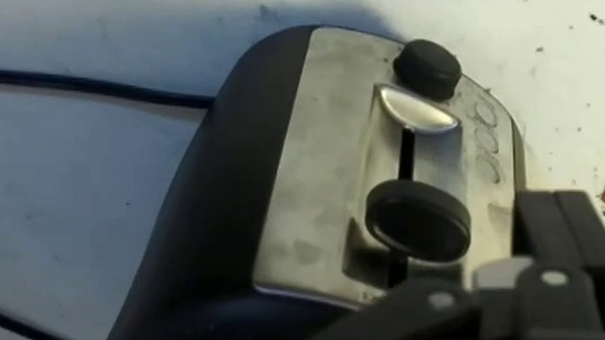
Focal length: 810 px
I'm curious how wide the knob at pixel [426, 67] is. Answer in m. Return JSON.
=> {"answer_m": 0.028}
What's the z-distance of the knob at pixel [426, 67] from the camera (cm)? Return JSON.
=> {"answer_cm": 33.5}
